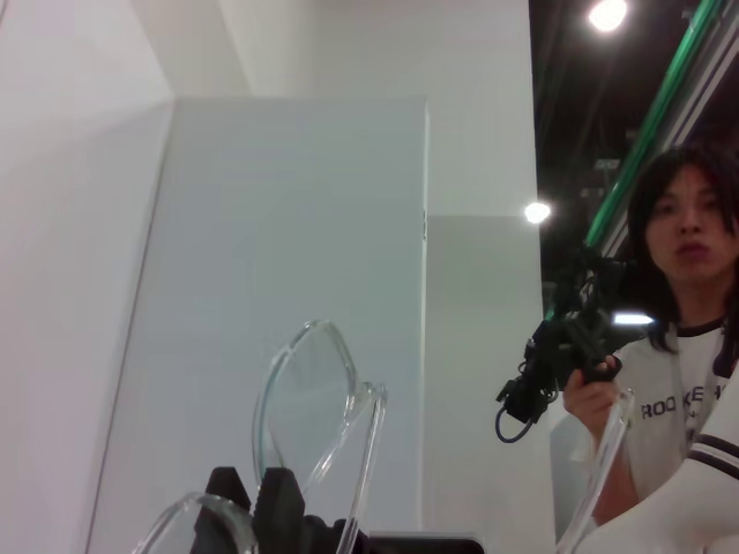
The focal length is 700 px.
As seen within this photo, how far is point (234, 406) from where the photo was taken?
86.1cm

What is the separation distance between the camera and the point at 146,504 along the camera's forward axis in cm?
82.5

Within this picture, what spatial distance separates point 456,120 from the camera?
2366 millimetres

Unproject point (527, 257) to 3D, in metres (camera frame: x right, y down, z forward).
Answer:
(0.499, -0.068, 2.125)

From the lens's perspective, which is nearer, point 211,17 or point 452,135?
point 211,17

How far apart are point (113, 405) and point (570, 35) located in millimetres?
3708

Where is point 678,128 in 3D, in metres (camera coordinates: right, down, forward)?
(1.408, -0.676, 3.160)

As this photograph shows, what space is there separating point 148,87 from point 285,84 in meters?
1.183

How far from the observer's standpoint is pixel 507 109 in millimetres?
2372

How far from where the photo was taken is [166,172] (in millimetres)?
1019

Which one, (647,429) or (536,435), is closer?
(647,429)

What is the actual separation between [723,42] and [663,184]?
1.972m

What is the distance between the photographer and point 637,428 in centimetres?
111.2

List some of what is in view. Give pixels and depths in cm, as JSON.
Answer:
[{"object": "person", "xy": [681, 382], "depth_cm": 106.5}]

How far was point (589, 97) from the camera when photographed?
433.7 cm

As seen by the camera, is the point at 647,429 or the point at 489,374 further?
the point at 489,374

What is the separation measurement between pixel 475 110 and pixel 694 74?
114.6 cm

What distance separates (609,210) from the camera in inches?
164.98
